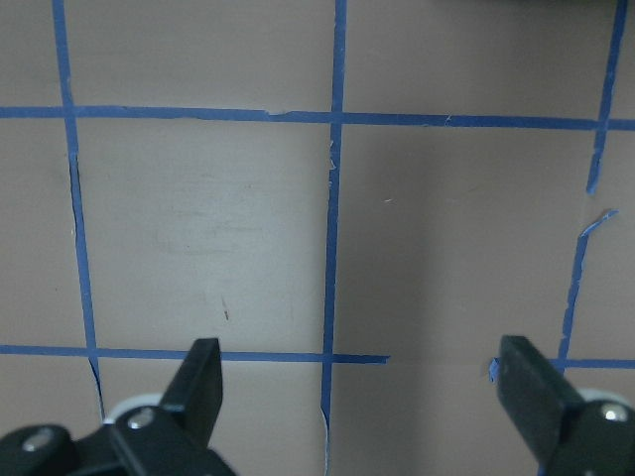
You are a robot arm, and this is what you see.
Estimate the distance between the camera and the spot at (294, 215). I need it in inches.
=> Approximately 17.0 inches
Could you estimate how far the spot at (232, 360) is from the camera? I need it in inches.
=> Approximately 18.4 inches
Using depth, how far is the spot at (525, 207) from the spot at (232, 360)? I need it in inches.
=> Approximately 12.6 inches
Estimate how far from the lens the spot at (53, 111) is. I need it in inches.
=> Approximately 16.1 inches
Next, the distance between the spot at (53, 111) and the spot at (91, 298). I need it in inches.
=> Approximately 7.0 inches
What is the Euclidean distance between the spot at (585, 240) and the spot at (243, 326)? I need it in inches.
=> Approximately 13.4 inches
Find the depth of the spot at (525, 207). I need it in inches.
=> Approximately 17.0 inches
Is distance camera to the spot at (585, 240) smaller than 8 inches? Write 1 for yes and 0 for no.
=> 0
